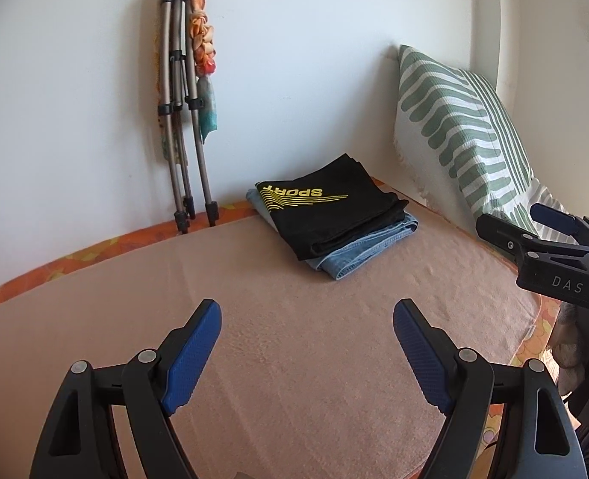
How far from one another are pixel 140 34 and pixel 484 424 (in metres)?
0.537

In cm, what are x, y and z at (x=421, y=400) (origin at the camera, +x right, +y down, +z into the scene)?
(14.6, 19.2, 24.2)

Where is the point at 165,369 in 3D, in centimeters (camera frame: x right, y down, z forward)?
(-4.1, 4.1, 6.8)

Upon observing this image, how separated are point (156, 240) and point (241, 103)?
29.7 cm

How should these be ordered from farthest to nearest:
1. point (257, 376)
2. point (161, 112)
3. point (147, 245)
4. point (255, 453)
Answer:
point (147, 245) → point (161, 112) → point (257, 376) → point (255, 453)

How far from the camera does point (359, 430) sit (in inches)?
8.62

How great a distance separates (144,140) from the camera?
0.389 meters

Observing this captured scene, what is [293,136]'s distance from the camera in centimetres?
52.2

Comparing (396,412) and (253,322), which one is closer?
(396,412)

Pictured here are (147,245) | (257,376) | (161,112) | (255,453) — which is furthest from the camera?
(147,245)

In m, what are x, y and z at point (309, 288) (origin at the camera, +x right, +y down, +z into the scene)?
(0.021, 0.070, 0.368)

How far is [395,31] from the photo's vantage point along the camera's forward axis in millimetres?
477

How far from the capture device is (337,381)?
26.8 cm

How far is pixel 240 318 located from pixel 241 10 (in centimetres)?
51.1

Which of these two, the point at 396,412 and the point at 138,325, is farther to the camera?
the point at 138,325

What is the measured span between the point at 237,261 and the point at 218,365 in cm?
17.2

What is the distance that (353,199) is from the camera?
0.479 m

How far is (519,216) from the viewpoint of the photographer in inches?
20.49

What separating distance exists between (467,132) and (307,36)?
15.99 inches

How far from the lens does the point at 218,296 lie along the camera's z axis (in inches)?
13.75

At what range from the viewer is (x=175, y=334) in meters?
0.085

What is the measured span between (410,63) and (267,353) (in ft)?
2.161

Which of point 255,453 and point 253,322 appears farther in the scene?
point 253,322
